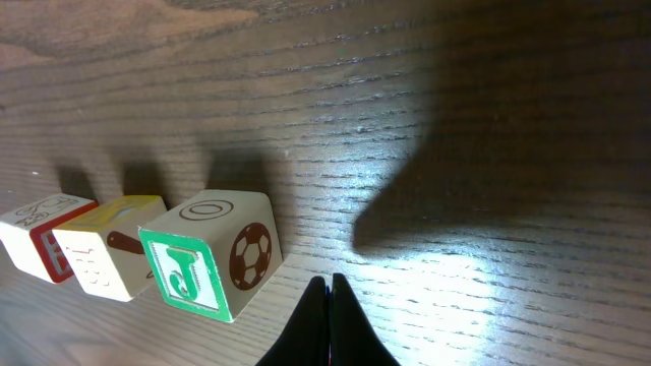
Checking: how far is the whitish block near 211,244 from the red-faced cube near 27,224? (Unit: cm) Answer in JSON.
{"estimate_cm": 11.0}

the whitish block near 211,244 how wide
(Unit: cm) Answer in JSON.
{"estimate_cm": 4.0}

